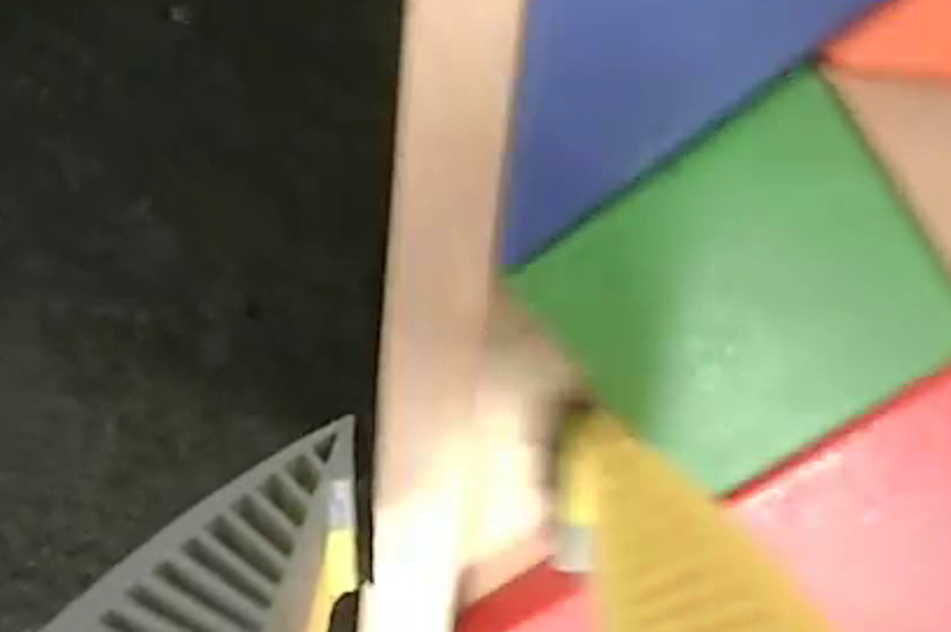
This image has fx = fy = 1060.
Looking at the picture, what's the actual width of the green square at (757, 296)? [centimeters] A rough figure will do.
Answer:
3
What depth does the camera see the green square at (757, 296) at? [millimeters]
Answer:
107
